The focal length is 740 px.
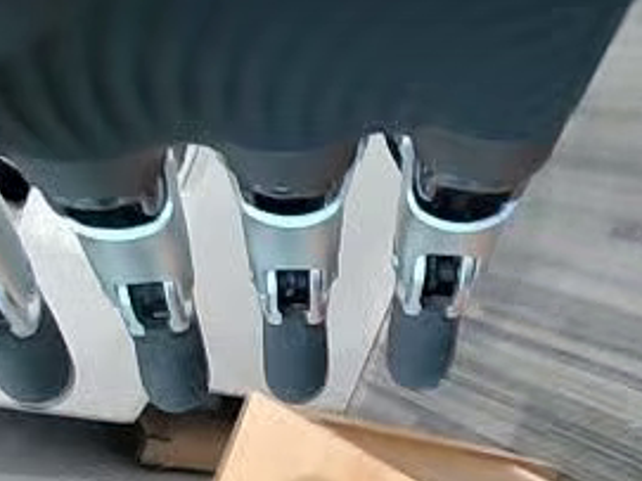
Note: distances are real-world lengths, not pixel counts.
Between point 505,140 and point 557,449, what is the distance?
0.857 meters

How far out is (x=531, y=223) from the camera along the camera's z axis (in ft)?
3.220

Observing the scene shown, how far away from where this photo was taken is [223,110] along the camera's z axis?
0.077 metres

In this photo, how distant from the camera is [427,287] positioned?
0.136 m

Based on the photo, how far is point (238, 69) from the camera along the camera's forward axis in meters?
0.073

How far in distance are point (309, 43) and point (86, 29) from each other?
0.74 inches

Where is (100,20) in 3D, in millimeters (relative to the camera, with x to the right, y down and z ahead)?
(-18, -17, 67)

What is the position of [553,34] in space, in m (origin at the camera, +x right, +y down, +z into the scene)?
(0.022, -0.019, 0.075)

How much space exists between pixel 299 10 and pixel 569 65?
2.9 cm

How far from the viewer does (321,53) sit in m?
0.073

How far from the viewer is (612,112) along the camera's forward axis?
0.923 meters

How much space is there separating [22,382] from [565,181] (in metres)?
0.898

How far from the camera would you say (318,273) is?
5.71 inches

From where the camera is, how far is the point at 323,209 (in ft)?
0.425

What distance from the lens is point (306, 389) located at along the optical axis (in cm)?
16.3

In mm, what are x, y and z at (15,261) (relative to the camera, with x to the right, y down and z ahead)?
(-50, 4, 129)
